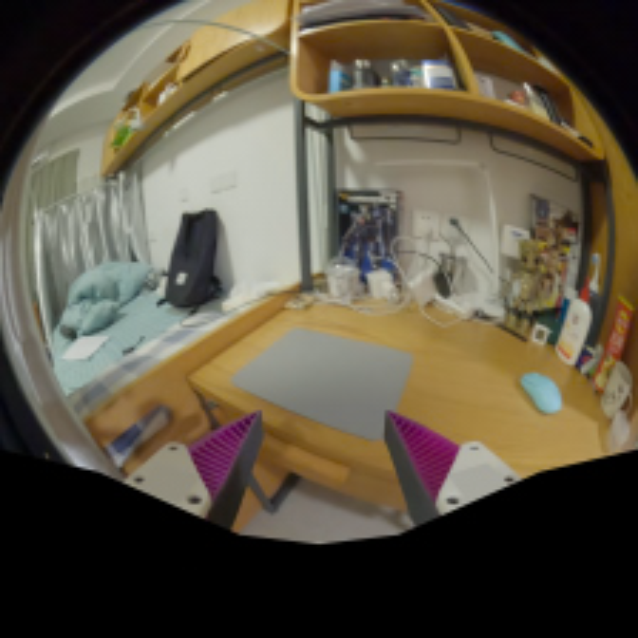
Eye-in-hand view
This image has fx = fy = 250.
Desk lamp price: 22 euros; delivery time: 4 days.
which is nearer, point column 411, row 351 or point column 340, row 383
Point column 340, row 383

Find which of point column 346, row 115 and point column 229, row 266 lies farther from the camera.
Point column 229, row 266

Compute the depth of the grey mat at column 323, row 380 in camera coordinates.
Approx. 39.4cm

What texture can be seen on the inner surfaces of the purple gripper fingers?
They have a row of parallel ridges.

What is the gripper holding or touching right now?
The gripper is open and isn't holding anything.

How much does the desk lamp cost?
22 euros

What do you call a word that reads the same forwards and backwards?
A palindrome

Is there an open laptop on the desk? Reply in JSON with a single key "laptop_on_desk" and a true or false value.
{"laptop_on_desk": false}

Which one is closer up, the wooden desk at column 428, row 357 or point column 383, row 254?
The wooden desk at column 428, row 357

